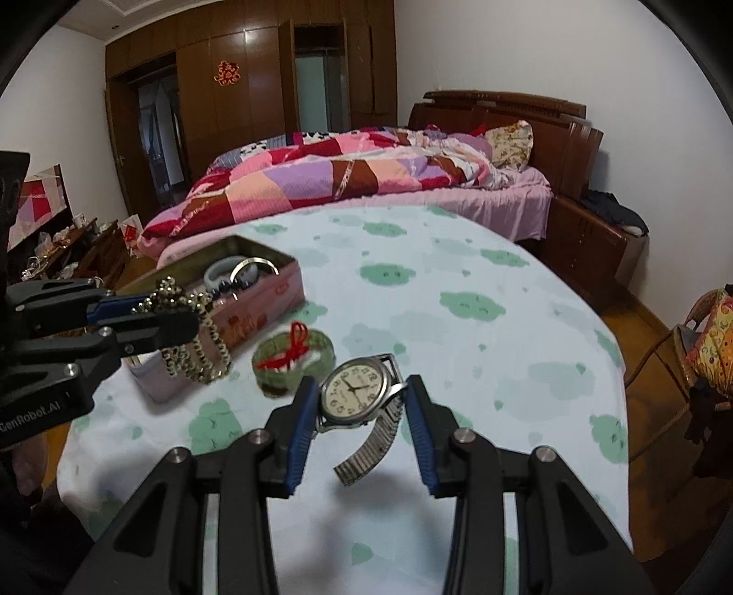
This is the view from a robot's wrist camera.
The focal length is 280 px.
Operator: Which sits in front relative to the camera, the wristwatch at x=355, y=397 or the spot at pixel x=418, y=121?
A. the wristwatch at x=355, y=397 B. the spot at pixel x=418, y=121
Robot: A
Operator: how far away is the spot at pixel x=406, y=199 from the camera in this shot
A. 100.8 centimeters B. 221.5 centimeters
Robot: A
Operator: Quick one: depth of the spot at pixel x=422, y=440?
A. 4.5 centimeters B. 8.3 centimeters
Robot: B
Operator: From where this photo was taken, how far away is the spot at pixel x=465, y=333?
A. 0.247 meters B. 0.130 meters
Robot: A
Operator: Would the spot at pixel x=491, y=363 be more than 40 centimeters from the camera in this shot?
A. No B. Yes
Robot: A
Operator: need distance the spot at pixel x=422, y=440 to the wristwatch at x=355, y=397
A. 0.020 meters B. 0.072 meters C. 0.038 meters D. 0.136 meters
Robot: C
